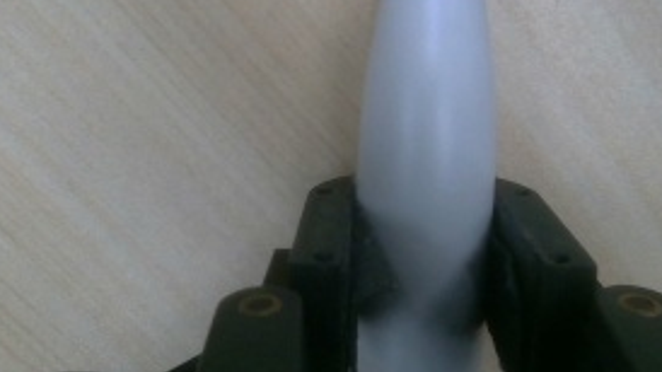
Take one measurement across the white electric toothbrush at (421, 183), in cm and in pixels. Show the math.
Real span: about 2.3 cm
Edge pixels: (356, 180), (493, 187)
Span in pixels = sqrt((493 - 356)^2 + (187 - 180)^2) = 137 px
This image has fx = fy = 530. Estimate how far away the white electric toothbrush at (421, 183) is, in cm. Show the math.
Distance from the camera = focal length * real span / span in pixels = 530 * 2.3 / 137 = 8.9 cm
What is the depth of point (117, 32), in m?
0.103
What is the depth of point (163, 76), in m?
0.105
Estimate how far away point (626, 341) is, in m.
0.062
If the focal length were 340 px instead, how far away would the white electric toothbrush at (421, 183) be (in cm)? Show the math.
Distance from the camera = focal length * real span / span in pixels = 340 * 2.3 / 137 = 5.7 cm
